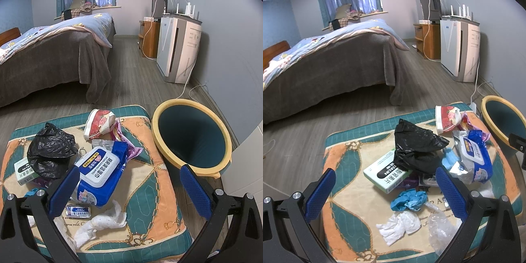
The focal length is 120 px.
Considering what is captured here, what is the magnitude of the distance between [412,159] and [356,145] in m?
0.181

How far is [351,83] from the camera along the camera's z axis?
0.723 meters

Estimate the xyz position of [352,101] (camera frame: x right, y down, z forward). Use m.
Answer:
(-0.322, -0.236, 0.906)

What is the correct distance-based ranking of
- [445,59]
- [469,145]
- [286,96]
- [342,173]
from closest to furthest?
[469,145], [342,173], [286,96], [445,59]

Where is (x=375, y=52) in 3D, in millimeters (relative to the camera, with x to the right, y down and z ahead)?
(-96, -438, 587)

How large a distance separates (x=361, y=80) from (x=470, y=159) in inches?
28.23

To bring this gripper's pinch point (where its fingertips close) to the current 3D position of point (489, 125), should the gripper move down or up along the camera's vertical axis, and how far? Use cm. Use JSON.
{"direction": "up", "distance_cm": 5.6}

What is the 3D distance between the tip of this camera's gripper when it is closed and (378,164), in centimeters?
13.2

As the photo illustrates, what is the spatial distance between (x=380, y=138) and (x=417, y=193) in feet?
0.588

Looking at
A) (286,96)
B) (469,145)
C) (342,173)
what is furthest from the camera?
(286,96)

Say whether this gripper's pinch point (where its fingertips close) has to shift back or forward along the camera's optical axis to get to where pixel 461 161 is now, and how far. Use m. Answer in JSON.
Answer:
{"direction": "forward", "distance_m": 0.083}

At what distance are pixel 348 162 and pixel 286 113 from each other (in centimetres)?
106.6

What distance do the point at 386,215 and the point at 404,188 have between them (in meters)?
0.073

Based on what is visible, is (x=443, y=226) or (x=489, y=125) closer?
(x=443, y=226)

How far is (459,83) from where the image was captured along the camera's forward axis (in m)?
0.947

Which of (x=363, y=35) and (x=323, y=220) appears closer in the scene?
(x=323, y=220)

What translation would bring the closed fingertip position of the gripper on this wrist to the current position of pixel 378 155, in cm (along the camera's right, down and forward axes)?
(-3.3, 2.7, 18.9)

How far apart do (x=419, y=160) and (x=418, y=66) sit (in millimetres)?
1286

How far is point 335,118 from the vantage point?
79.9 centimetres

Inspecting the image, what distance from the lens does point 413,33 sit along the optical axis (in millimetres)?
2332

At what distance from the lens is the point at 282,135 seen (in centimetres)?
77.4

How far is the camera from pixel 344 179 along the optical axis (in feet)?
0.919

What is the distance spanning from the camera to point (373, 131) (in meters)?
0.360

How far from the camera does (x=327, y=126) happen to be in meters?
0.757

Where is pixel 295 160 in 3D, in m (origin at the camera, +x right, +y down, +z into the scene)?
(-0.644, 0.188, 0.604)

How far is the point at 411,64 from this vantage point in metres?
1.283
